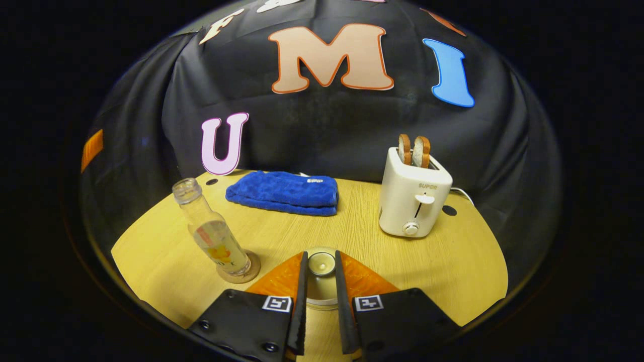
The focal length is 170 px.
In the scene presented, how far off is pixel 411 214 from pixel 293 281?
265 mm

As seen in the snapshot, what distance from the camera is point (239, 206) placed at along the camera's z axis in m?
0.424

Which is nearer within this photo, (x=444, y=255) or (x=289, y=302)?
(x=289, y=302)

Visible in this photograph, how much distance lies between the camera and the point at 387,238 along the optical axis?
0.318m

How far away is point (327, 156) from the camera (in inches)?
22.05

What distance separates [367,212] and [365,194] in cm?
9.6

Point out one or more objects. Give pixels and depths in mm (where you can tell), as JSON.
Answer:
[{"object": "water bottle", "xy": [211, 233]}, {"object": "toaster", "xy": [415, 198], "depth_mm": 249}, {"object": "folded blue towel", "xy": [284, 192], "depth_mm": 436}, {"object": "teacup lid", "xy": [320, 264], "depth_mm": 128}, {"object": "wooden worktop", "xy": [413, 261], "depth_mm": 247}]

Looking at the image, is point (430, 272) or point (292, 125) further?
point (292, 125)

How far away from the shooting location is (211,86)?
0.432 meters

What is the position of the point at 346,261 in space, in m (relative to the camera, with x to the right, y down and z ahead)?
(0.021, 0.073, 0.122)

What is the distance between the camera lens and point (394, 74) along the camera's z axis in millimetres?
338

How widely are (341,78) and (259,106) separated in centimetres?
31.2

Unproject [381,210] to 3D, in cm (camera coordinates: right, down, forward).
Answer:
(13.6, 6.5, 35.4)

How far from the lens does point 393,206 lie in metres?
0.292

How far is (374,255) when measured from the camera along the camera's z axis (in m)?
0.277

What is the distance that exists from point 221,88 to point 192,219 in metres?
0.622

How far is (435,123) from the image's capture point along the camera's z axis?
0.379 metres

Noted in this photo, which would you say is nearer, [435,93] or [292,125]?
[435,93]
